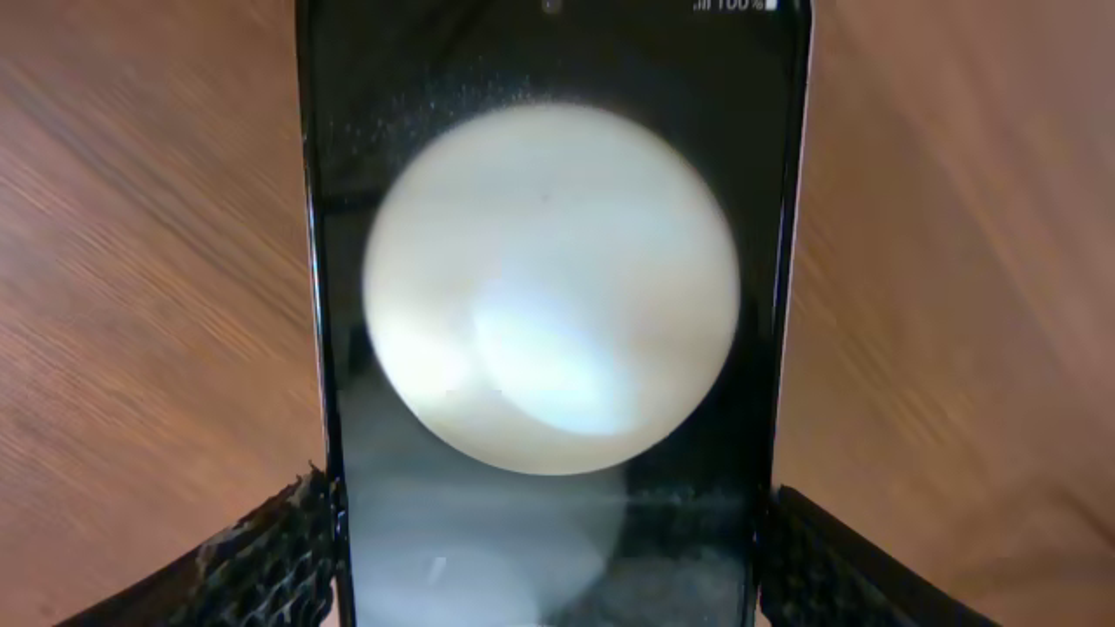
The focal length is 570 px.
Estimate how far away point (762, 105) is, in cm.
8.6
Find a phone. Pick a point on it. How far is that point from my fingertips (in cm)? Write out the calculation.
Where the fingertips would meet: pixel (553, 514), depth: about 9.5 cm
Phone: pixel (556, 314), depth: about 8.9 cm
Forward = object depth - fingertip depth = 8.9 - 9.5 = -0.6 cm
Right of the fingertips: about 0.1 cm
Down from the fingertips: about -3.4 cm
Total distance = sqrt(forward^2 + right^2 + down^2) = sqrt((-0.6)^2 + 0.1^2 + (-3.4)^2) = 3.5 cm
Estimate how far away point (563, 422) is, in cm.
9.3
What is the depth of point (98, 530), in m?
0.236
